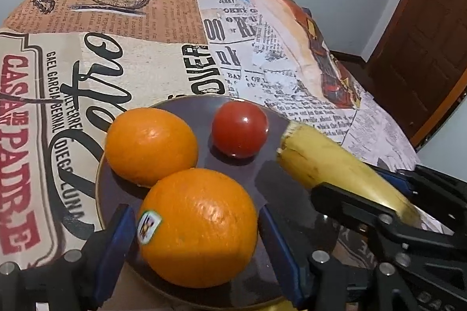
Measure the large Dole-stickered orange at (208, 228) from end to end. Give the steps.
True size ≈ 5.7 cm
Edge pixels: (137, 228), (257, 228)
Size in the image = 257 − 137 = 120 px
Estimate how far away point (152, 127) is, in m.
0.143
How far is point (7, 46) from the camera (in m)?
0.228
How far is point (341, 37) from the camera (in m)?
1.534
